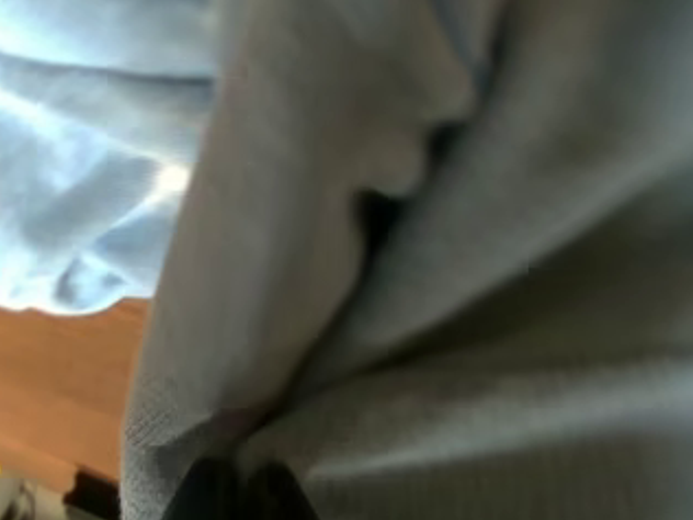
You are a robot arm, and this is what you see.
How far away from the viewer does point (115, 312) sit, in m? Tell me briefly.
Roughly 0.253 m.

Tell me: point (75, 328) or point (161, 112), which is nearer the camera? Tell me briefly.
Point (161, 112), it seems.

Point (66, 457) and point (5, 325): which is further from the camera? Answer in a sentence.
Point (66, 457), it's more distant.

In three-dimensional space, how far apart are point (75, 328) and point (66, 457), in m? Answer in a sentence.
It's about 0.143 m.

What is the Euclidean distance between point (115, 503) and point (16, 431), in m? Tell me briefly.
0.068 m

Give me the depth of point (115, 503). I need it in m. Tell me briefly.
Around 0.377 m.

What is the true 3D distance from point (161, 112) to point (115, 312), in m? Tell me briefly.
Straight line: 0.137 m.

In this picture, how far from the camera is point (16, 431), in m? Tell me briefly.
Somewhere near 0.376 m.

